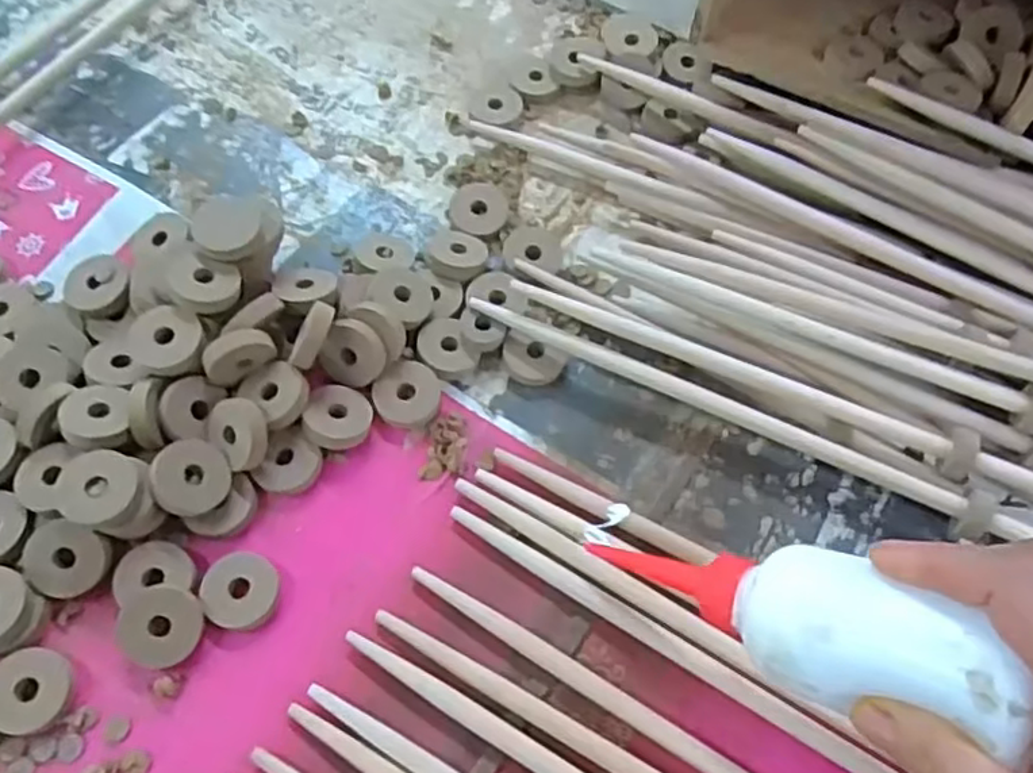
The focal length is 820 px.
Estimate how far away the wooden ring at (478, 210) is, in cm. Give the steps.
Endpoints: (447, 210), (510, 210)
True size ≈ 3.8 cm
Size in pixels = 510 - 447 = 63 px
Depth = focal length · true size / size in pixels = 820 · 3.8 / 63 = 49.5 cm
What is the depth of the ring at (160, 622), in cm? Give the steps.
Endpoints: (114, 627), (204, 627)
True size ≈ 4.0 cm
Size in pixels = 204 - 114 = 90 px
Depth = focal length · true size / size in pixels = 820 · 4.0 / 90 = 36.4 cm
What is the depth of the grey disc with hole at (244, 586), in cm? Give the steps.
Endpoints: (198, 591), (280, 591)
True size ≈ 3.7 cm
Size in pixels = 280 - 198 = 82 px
Depth = focal length · true size / size in pixels = 820 · 3.7 / 82 = 37.0 cm
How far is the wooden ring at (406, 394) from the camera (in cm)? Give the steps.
Endpoints: (370, 394), (441, 394)
True size ≈ 3.8 cm
Size in pixels = 441 - 370 = 71 px
Depth = focal length · true size / size in pixels = 820 · 3.8 / 71 = 43.9 cm
